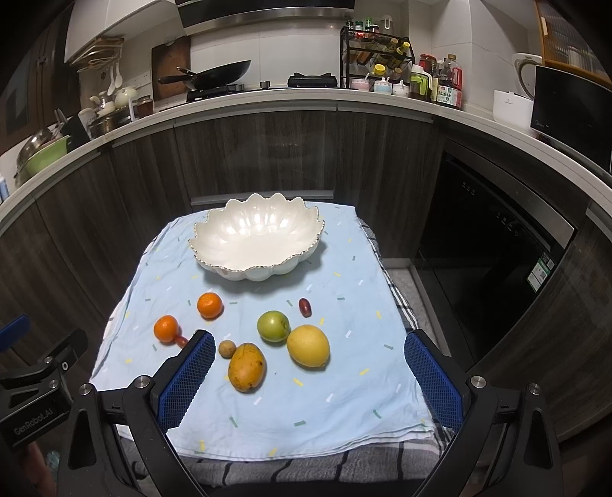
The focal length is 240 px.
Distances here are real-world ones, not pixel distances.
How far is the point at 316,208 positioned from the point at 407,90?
2.614 feet

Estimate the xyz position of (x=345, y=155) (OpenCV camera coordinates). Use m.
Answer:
(0.126, -0.377, 0.756)

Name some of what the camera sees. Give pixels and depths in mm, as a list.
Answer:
- white bowl (256, 244): 522 mm
- mango (246, 366): 278 mm
- lemon (308, 345): 292 mm
- desk (345, 417): 249 mm

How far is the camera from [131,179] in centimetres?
75.4

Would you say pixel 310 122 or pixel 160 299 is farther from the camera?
pixel 310 122

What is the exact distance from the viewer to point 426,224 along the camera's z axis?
88.6 cm

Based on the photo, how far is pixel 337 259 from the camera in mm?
480

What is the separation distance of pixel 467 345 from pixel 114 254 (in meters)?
1.423

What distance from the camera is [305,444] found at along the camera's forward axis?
0.222 meters

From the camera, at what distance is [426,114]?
63.1 centimetres

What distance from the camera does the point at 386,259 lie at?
1.076 m

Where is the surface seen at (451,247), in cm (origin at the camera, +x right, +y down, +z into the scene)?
(49.5, -5.7, 71.6)

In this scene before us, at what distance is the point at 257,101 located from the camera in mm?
605

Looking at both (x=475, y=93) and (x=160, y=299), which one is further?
(x=475, y=93)

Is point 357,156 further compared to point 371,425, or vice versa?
point 357,156

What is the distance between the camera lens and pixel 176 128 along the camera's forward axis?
25.62 inches

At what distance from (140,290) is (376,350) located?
0.469 m

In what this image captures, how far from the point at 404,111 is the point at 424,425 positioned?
2.778 ft
